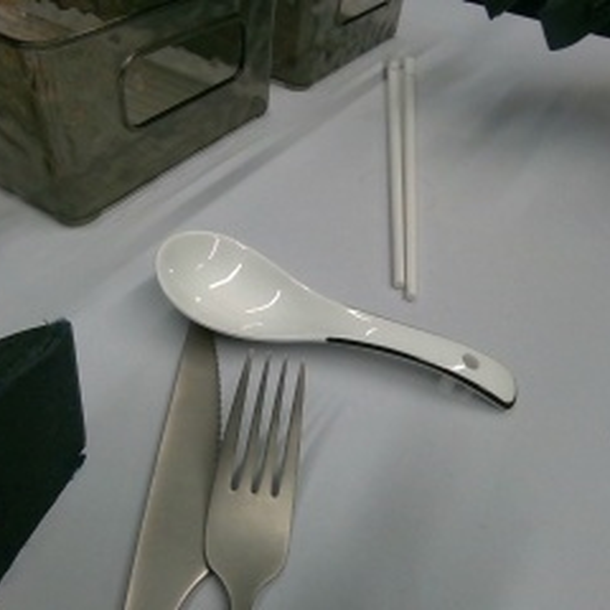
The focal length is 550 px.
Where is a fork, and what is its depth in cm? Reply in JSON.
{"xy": [250, 517], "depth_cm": 15.6}
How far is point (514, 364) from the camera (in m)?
0.21
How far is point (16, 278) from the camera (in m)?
0.21
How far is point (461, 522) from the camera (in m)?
0.16
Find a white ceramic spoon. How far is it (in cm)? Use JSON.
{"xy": [222, 283], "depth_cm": 20.6}
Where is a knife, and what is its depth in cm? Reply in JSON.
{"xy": [171, 560], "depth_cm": 14.5}
